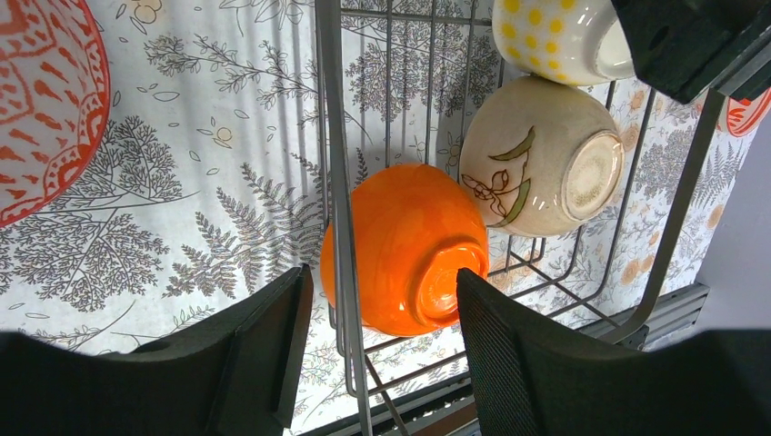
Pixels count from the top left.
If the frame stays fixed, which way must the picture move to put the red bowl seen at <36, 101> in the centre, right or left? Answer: right
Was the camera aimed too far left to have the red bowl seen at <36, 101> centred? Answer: no
